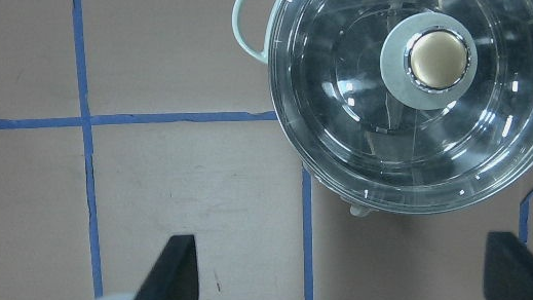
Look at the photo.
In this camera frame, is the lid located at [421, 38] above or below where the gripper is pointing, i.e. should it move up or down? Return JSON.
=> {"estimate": "up"}
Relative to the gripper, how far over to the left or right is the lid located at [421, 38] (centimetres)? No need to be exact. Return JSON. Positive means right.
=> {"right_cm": 6}
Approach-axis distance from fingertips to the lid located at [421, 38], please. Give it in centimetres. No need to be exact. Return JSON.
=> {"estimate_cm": 18}
